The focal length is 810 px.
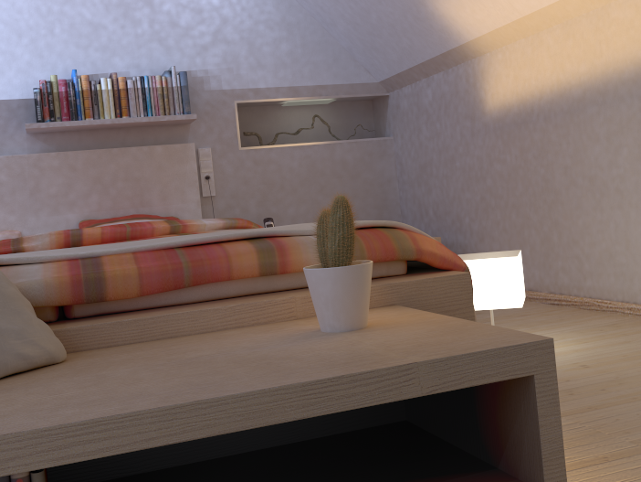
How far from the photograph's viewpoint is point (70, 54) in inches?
181

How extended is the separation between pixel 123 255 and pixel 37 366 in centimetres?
44

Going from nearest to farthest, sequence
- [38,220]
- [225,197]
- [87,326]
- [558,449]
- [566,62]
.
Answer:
1. [558,449]
2. [87,326]
3. [566,62]
4. [38,220]
5. [225,197]

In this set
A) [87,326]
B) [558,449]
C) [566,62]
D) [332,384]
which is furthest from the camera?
[566,62]

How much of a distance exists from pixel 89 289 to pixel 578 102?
236 cm

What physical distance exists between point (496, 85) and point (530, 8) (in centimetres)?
55

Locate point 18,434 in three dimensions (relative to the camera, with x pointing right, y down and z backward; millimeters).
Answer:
(-394, 253, -1076)

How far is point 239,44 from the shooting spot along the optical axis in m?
4.90

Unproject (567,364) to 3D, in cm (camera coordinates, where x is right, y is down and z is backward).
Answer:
(76, 38, -249)

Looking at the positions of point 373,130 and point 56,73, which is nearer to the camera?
point 56,73

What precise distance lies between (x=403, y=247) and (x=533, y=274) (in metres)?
1.99

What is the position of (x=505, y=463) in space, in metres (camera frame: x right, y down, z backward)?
(0.33, 0.39, -1.45)

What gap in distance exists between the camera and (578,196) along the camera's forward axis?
3.47 m

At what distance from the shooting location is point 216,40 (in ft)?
15.9

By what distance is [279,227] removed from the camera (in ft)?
8.00

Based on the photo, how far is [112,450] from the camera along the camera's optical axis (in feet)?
3.65

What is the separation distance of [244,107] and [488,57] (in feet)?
5.87

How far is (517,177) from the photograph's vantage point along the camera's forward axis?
390cm

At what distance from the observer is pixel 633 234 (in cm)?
317

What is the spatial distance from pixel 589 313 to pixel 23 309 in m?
2.47

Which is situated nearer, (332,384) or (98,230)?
(332,384)

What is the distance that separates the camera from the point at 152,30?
15.5 ft

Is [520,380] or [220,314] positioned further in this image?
[220,314]
